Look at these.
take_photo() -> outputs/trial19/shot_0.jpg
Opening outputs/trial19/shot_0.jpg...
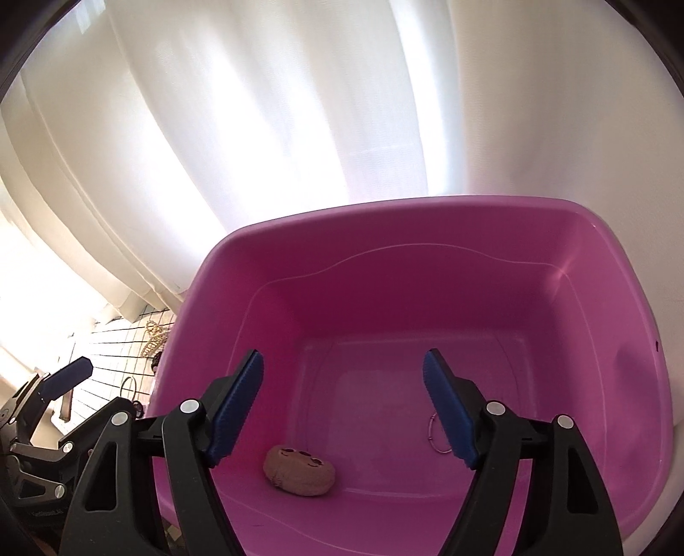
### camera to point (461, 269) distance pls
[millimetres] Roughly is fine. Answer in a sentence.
Its depth is about 217 mm.

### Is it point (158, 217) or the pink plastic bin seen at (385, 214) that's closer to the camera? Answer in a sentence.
The pink plastic bin seen at (385, 214) sits closer.

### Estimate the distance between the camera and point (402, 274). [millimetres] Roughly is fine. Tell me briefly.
Maybe 234 mm.

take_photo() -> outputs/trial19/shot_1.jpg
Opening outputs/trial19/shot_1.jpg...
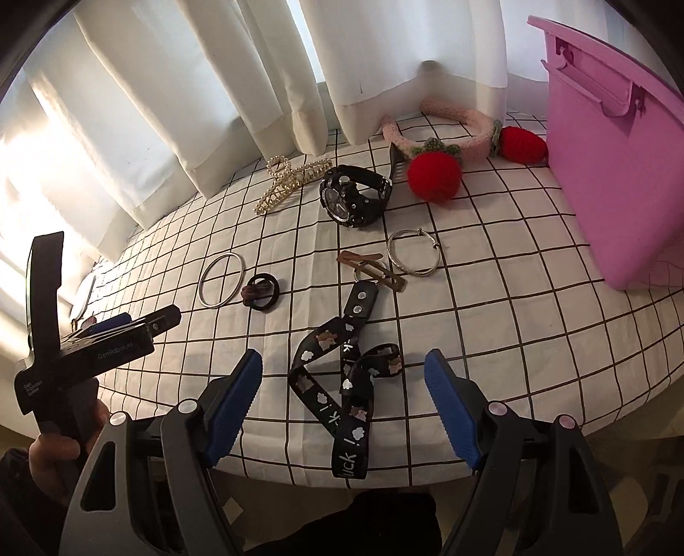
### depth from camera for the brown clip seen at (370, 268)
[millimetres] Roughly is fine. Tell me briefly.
Depth: 230 mm.

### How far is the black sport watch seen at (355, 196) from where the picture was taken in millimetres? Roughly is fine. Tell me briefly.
Roughly 220 mm.

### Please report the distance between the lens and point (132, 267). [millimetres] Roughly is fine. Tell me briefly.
Roughly 390 mm from the viewpoint.

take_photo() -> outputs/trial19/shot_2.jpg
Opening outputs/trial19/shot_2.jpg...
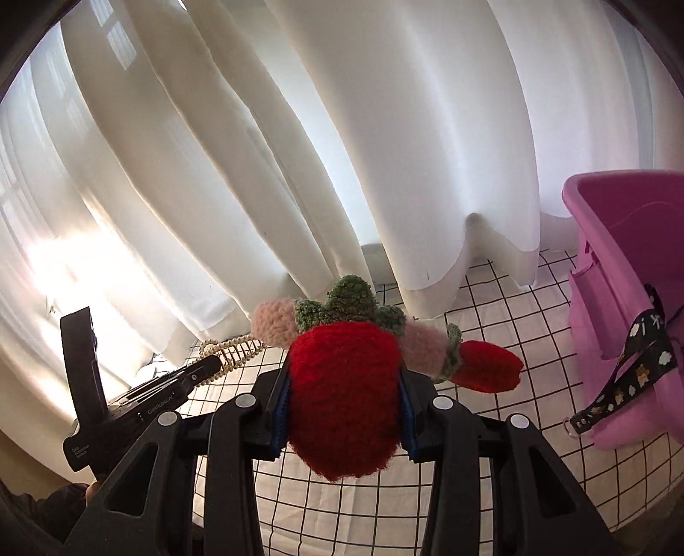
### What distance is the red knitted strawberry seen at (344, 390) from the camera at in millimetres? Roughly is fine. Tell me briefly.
Somewhere near 83 mm.

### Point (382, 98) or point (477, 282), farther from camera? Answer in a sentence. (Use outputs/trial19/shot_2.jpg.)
It would be point (477, 282).

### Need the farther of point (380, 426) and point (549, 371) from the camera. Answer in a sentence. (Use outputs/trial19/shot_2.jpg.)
The farther one is point (549, 371).

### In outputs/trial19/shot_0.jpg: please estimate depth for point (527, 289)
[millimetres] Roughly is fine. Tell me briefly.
Depth: 214 mm.

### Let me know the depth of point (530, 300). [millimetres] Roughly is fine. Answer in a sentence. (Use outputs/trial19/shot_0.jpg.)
It's 224 mm away.

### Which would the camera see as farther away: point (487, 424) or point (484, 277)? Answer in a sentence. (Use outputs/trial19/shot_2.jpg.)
Point (484, 277) is farther.

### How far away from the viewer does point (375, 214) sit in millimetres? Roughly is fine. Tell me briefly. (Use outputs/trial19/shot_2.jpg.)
Maybe 258 mm.

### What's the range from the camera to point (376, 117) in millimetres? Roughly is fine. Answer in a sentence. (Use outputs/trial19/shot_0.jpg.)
The camera is 175 mm from point (376, 117).

